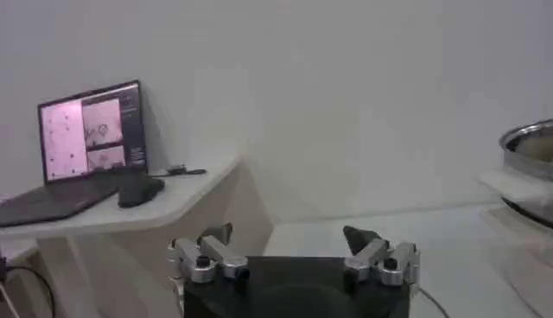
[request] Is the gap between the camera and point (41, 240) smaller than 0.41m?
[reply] No
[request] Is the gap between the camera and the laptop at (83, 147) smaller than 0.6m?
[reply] No
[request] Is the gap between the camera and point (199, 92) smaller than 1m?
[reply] Yes
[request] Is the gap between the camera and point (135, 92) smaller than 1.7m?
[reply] Yes
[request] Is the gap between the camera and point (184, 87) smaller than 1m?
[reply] Yes
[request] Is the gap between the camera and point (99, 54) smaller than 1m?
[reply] Yes
